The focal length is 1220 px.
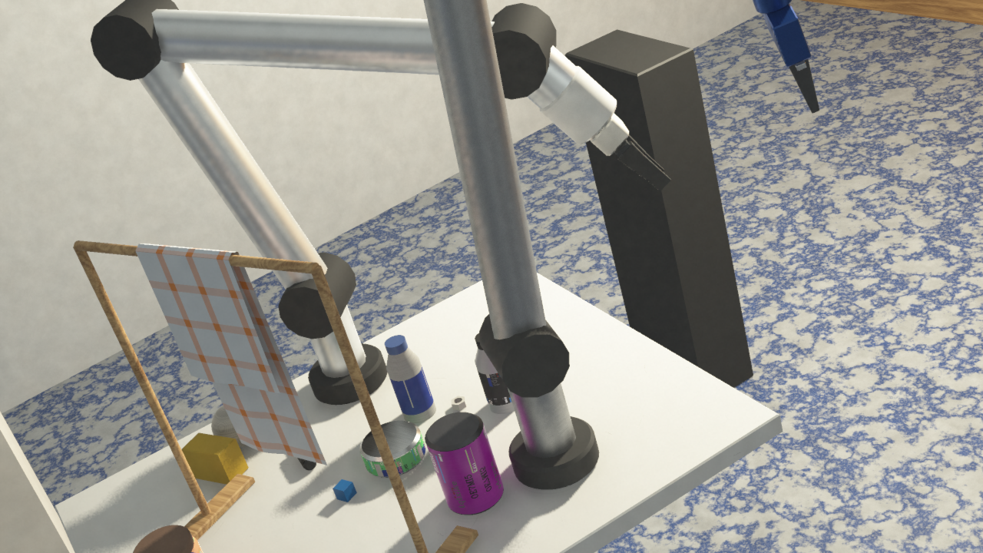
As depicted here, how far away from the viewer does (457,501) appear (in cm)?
150.2

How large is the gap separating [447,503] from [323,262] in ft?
1.408

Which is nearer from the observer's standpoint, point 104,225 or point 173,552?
point 173,552

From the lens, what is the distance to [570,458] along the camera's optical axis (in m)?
1.503

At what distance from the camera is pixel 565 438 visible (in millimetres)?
1511

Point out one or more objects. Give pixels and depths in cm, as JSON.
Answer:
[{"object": "can", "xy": [400, 445], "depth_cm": 161.7}, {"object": "nut", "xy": [458, 403], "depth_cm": 171.1}]

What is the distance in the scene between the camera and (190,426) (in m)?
3.632

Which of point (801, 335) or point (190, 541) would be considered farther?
point (801, 335)

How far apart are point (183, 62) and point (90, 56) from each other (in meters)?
2.437

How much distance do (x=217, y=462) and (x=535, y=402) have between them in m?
0.489

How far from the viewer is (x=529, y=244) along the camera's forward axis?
4.583 ft

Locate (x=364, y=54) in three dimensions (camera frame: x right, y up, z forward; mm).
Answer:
(-158, 276, 1514)

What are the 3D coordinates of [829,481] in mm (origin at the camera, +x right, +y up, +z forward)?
(757, -459, 2740)

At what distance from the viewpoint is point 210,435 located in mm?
1718

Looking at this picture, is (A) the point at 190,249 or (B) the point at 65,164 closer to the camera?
(A) the point at 190,249

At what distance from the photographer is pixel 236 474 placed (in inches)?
67.08

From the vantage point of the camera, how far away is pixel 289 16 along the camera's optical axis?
1.544 m

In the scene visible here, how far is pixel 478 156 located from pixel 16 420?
3.079 m
